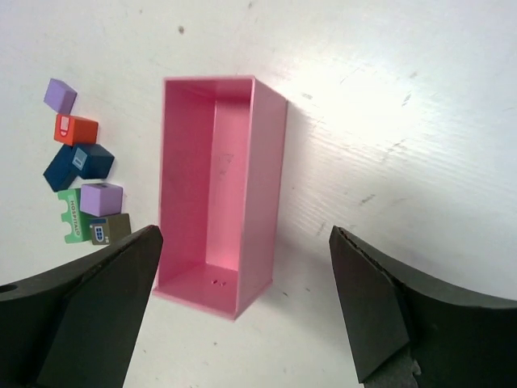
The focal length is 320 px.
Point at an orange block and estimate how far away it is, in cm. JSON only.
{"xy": [74, 129], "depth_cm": 33.4}
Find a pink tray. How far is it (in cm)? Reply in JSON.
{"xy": [223, 121], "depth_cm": 29.0}
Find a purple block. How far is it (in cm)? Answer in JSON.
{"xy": [60, 96], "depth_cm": 35.6}
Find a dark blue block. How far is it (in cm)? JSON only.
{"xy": [92, 161], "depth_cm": 33.0}
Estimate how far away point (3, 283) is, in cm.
46.3
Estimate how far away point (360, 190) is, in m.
0.252
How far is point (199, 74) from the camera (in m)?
0.299
